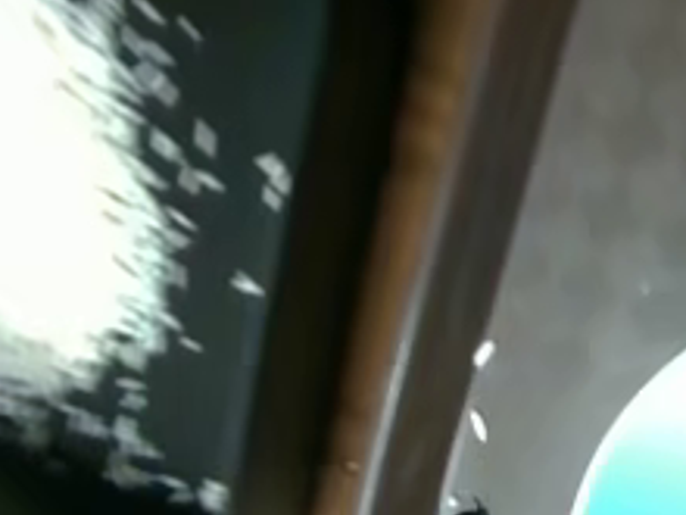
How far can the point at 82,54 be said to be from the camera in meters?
0.297

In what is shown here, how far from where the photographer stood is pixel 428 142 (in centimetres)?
23.7

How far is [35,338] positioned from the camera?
1.048 ft

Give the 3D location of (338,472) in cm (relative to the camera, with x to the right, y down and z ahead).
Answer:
(0.0, 5.4, 26.3)

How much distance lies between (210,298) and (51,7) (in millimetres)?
94

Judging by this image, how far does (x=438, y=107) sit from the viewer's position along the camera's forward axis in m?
0.234

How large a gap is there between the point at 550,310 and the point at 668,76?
5.8 centimetres

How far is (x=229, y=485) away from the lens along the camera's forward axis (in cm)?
23.0

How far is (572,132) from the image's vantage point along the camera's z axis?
0.699 feet

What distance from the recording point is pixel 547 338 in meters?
0.222

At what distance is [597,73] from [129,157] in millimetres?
136

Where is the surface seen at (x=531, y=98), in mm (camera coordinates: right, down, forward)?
(41, -34, 215)

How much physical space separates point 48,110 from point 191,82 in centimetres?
5.2

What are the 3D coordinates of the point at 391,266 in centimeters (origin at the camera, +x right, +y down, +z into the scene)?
(1.3, 0.2, 24.7)

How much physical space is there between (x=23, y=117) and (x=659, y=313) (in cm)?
19.4

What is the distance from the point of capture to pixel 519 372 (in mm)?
227

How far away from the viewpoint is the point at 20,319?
0.322 m

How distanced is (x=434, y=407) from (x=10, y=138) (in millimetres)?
155
